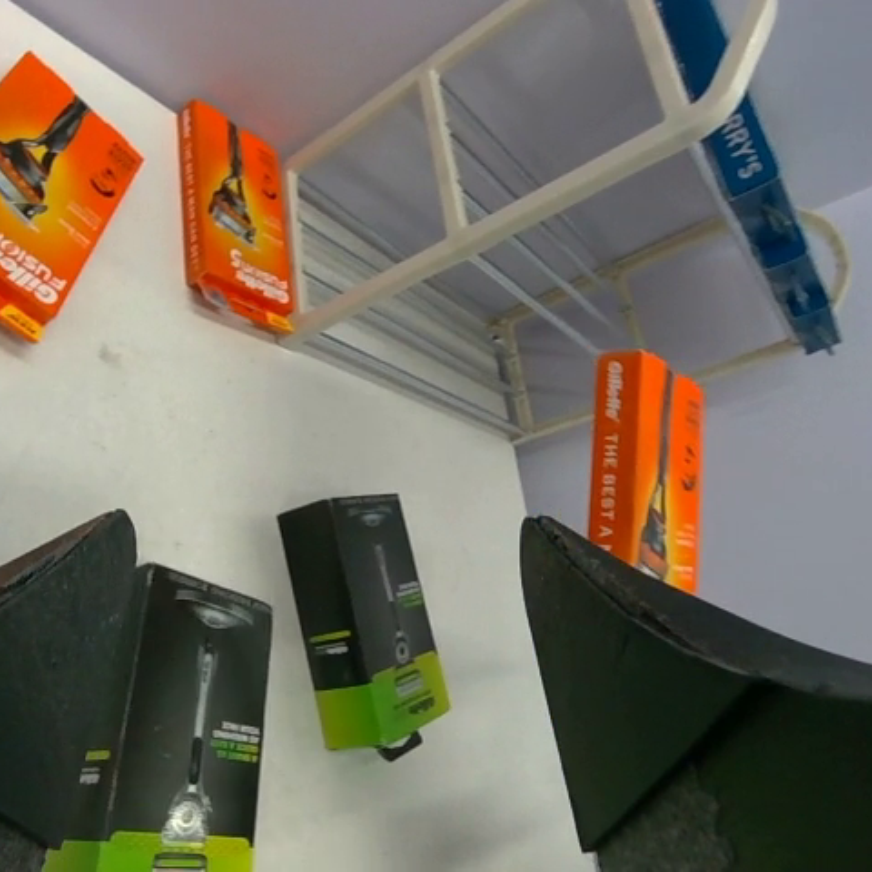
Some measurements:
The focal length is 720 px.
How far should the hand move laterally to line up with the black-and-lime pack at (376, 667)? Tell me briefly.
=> 0.020m right, approximately.
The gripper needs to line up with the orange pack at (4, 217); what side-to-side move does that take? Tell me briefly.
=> Looks like 0.207m left.
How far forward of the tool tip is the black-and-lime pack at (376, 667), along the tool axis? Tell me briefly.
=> About 0.121m, forward only.
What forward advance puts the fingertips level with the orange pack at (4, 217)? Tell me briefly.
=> About 0.287m.
